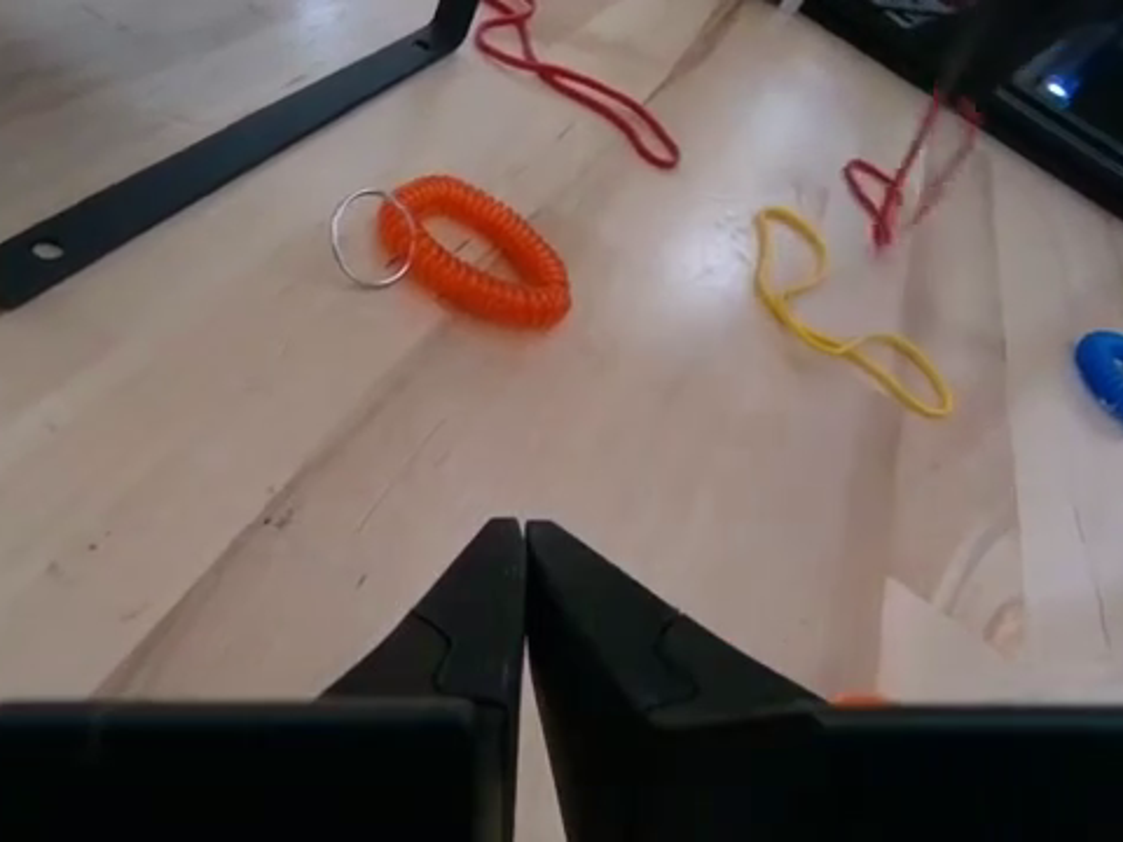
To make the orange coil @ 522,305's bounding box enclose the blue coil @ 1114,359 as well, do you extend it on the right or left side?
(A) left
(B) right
B
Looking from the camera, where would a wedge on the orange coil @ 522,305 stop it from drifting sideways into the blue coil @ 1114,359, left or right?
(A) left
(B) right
B
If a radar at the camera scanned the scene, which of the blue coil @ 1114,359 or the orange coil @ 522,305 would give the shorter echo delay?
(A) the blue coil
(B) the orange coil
B
